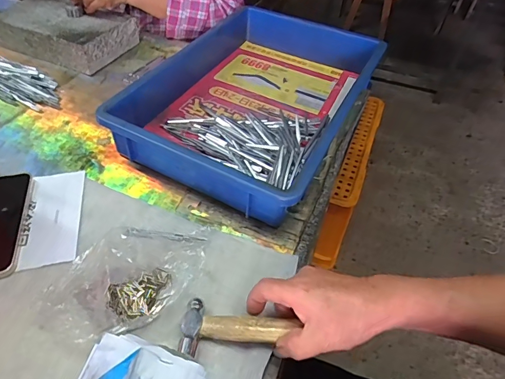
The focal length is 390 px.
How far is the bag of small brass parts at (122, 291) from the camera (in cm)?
41.6
